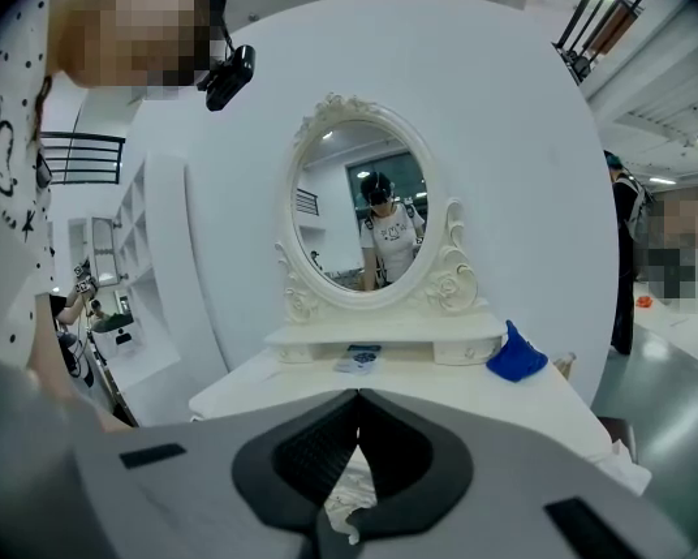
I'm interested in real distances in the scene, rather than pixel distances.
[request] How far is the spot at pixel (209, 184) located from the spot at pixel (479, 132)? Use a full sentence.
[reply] Taking depth into account, the spot at pixel (209, 184) and the spot at pixel (479, 132) are 46.6 inches apart.
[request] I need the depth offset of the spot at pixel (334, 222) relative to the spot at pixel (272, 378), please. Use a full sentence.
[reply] Taking the spot at pixel (272, 378) as the reference, the spot at pixel (334, 222) is farther away by 3.8 inches.
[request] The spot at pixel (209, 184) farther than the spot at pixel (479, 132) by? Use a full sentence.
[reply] The spot at pixel (209, 184) is more remote from the camera than the spot at pixel (479, 132) by 17.1 inches.
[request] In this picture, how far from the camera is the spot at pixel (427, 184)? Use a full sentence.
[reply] The camera depth at the spot at pixel (427, 184) is 19.8 inches.
